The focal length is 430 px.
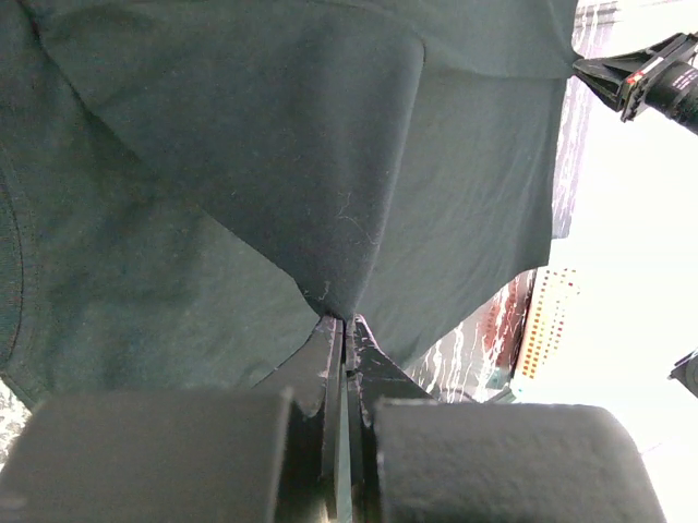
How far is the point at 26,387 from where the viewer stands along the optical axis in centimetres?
20.3

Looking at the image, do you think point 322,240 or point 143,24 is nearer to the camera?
point 322,240

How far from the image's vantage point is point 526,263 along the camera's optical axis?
2.145 ft

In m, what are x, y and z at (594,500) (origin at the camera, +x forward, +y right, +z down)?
(0.029, 0.017, 0.016)

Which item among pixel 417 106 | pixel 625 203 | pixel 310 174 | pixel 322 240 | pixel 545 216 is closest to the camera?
pixel 322 240

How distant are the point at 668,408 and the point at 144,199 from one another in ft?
3.112

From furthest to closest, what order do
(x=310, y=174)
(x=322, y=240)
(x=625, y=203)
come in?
(x=625, y=203)
(x=310, y=174)
(x=322, y=240)

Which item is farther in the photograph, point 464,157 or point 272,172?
point 464,157

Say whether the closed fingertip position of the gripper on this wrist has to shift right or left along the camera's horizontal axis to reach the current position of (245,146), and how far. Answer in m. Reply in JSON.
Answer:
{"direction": "left", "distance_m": 0.046}

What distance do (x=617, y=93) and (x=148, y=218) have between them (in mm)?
582

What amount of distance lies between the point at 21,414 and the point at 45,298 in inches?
2.32

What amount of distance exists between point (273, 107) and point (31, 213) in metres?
0.117

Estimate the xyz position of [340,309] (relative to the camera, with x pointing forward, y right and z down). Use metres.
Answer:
(0.137, -0.003, 0.014)

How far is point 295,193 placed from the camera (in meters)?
0.175

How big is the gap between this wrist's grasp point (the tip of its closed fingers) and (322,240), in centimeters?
3.1

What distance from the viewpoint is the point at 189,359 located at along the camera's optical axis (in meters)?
0.264

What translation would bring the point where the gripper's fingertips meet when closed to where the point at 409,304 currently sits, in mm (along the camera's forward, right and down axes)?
(290, 63, 21)

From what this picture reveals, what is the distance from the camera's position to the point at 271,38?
217 millimetres

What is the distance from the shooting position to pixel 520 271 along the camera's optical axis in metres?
0.650

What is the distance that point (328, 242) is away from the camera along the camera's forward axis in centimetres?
15.8

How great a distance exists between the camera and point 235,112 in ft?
0.656

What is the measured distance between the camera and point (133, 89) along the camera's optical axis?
7.53 inches

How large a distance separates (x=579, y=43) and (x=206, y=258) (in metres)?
0.676

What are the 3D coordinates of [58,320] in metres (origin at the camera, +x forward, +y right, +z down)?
(0.206, -0.143, 0.027)

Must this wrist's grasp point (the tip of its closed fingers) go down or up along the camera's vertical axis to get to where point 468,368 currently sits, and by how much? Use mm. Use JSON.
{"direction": "down", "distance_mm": 126}

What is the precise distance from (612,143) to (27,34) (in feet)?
2.990

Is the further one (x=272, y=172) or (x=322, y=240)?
(x=272, y=172)
